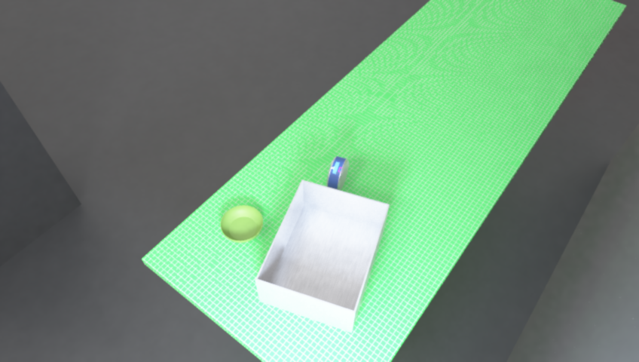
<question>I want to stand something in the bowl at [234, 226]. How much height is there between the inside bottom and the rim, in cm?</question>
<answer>2.4</answer>
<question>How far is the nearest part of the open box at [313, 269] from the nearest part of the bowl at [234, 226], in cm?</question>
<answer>6.2</answer>
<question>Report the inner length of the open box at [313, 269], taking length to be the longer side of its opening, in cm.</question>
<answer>26.5</answer>
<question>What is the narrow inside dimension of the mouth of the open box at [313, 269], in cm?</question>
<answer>20.5</answer>
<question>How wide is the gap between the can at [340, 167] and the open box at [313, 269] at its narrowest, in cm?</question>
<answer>5.2</answer>
